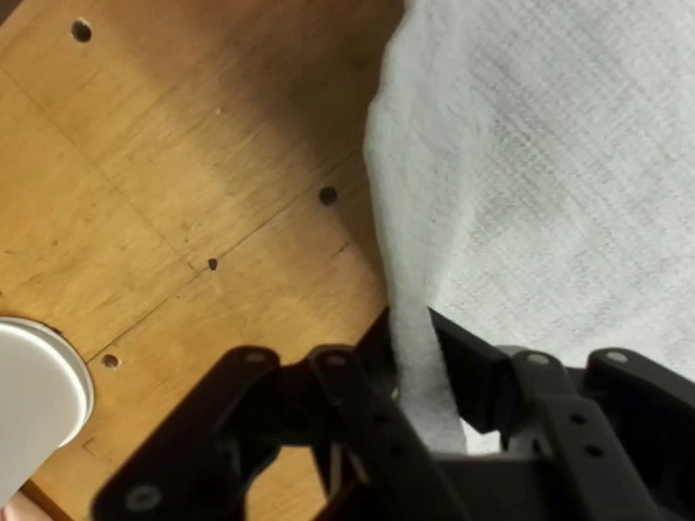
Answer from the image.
Need the farther of the surface at x=298, y=407 and the surface at x=348, y=305 from the camera.
the surface at x=348, y=305

Need the farther of the surface at x=209, y=396 and the surface at x=190, y=124 from the camera.
the surface at x=190, y=124

Need the farther of the surface at x=271, y=227 and the surface at x=630, y=364 from the camera.
the surface at x=271, y=227

Given 10 centimetres, is the surface at x=597, y=249 nearer the camera than that? Reply YES or NO.
NO

Distance between the surface at x=348, y=305 and the surface at x=190, y=124 please
Use cm. Round it. Write numbers in words.
twelve centimetres

